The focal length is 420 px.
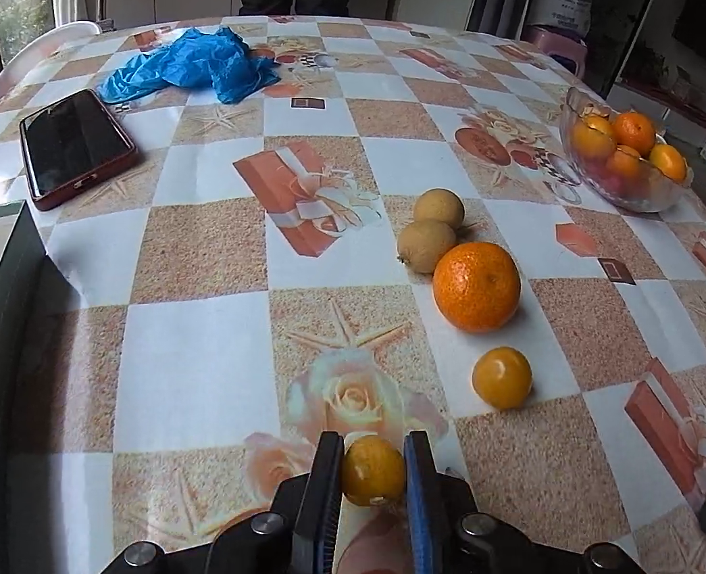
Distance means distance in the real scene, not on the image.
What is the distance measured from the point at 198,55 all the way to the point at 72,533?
33.9 centimetres

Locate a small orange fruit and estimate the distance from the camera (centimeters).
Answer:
[371,470], 10.6 centimeters

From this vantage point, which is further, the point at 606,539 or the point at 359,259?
the point at 359,259

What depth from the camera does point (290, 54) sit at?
14.91 inches

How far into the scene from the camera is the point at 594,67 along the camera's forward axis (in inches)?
69.46

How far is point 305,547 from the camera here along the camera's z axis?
7.0 cm

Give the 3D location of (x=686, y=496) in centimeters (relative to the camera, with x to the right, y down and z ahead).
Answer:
(15.5, 9.2, 12.9)

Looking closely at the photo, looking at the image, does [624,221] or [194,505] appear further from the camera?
[624,221]

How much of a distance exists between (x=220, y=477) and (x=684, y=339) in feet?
0.844

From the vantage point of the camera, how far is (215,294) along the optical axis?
0.564ft

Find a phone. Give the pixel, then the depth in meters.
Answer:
(73, 145), 0.230 meters

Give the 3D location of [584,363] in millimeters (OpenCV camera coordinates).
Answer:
(108, 33, 171)

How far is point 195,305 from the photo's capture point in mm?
167

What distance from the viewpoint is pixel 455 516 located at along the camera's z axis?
0.261 ft

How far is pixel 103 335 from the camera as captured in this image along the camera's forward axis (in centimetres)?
15.1

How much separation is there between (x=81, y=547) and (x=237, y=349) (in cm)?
9.6

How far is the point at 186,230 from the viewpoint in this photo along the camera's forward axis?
19.6 centimetres

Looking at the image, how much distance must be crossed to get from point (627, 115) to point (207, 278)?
33.7 centimetres

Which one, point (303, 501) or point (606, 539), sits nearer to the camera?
point (303, 501)
